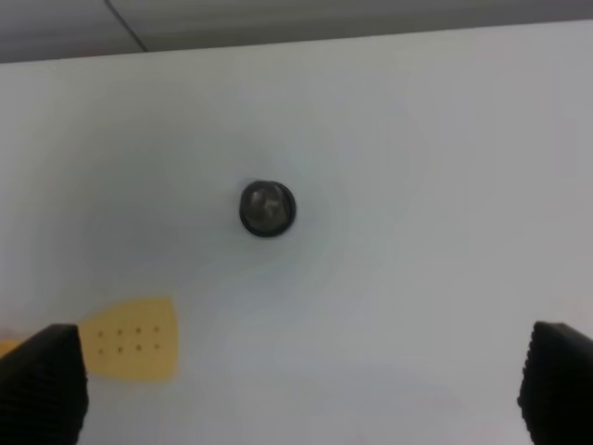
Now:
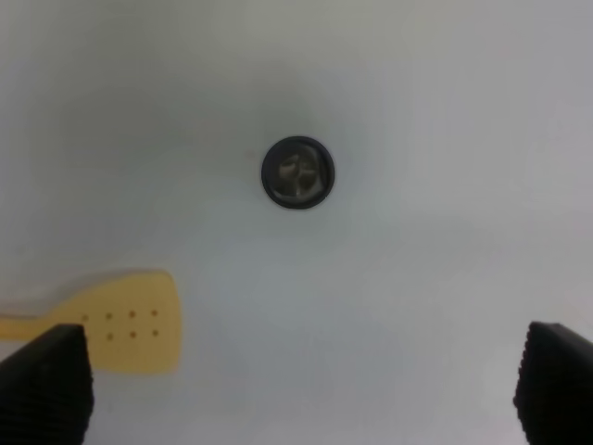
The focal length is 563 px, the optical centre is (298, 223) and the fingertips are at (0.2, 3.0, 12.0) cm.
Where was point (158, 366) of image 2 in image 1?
[160, 374]
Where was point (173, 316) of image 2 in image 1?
[172, 332]
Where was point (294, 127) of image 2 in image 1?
[259, 171]
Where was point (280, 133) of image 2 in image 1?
[250, 177]
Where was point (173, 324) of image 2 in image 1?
[172, 338]
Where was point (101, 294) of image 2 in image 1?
[113, 314]
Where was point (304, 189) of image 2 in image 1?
[273, 215]
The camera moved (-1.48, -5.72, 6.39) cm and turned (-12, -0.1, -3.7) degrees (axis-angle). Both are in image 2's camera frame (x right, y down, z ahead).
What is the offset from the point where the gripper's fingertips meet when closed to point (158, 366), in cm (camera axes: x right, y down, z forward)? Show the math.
In image 1: (160, 374)
Lens distortion: small
With the camera's turn undone = (160, 374) rotated by (12, 0.1, 3.7) degrees = (160, 244)
Shift in y = 244 - 366 = -122 px
Pixels from centre = 244 - 223 = 21 px
Depth = (focal length * move down - pixels from centre * move ahead) / shift = (563 * (-5.72) - 21 * 6.39) / (-122) = (-3220.36 - 134.19) / (-122) = -3354.55 / (-122) = 27.5 cm
Right of the camera = (x - centre x) * depth / focal length = (158 - 298) * 27.5 / 563 = -6.8 cm
Down from the camera = (y - centre y) * depth / focal length = (366 - 223) * 27.5 / 563 = 7.0 cm
From the fingertips = (right, down, depth) - fingertips = (-6.8, 7.0, 27.5) - (0.2, 3.0, 12.0) = (-7.0, 4.0, 15.5) cm
Would the fingertips close on that exact spot? no
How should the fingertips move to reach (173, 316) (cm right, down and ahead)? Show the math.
In image 1: (172, 332)
Lens distortion: small
With the camera's turn undone = (172, 332) rotated by (12, 0.1, 3.7) degrees = (172, 205)
Shift in y = 205 - 316 = -111 px
Pixels from centre = 205 - 223 = -18 px
Depth = (focal length * move down - pixels from centre * move ahead) / shift = (563 * (-5.72) - (-18) * 6.39) / (-111) = (-3220.36 - (-115.02)) / (-111) = -3105.34 / (-111) = 28.0 cm
Right of the camera = (x - centre x) * depth / focal length = (173 - 298) * 28.0 / 563 = -6.2 cm
Down from the camera = (y - centre y) * depth / focal length = (316 - 223) * 28.0 / 563 = 4.6 cm
From the fingertips = (right, down, depth) - fingertips = (-6.2, 4.6, 28.0) - (0.2, 3.0, 12.0) = (-6.4, 1.6, 16.0) cm
Would the fingertips close on that exact spot? no
